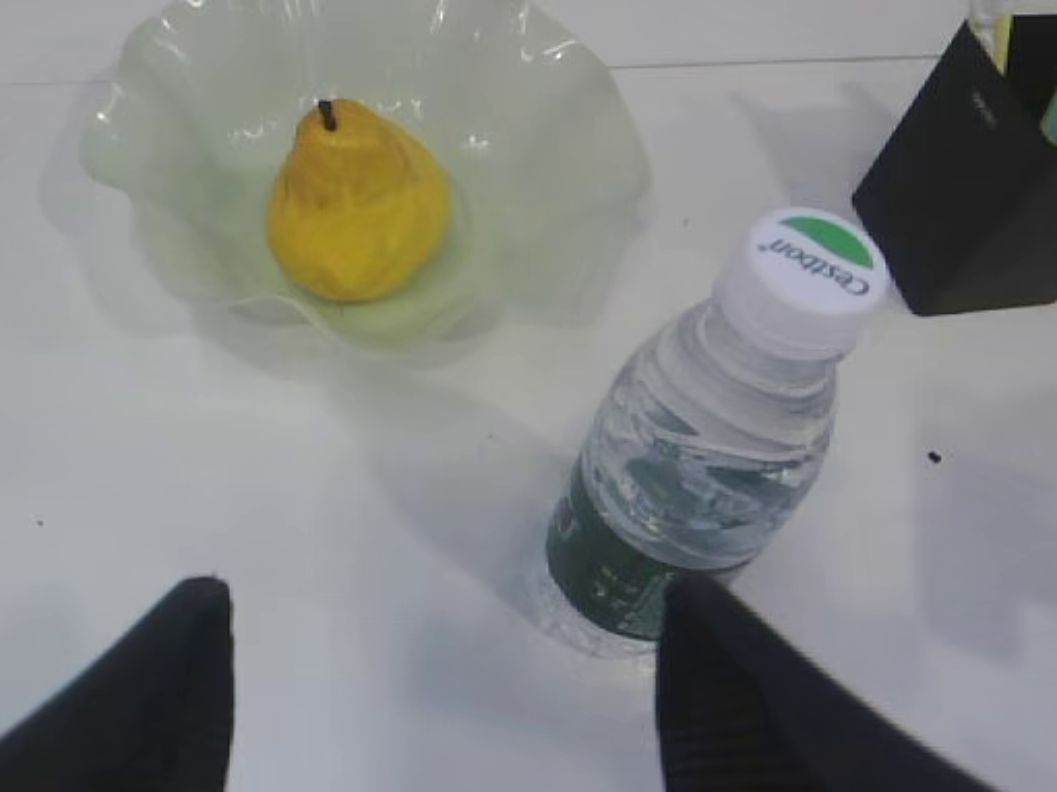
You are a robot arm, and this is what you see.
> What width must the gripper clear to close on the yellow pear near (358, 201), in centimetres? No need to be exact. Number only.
7
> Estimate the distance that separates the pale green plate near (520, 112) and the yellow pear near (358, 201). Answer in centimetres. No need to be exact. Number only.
12
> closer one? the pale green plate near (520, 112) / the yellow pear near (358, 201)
yellow pear
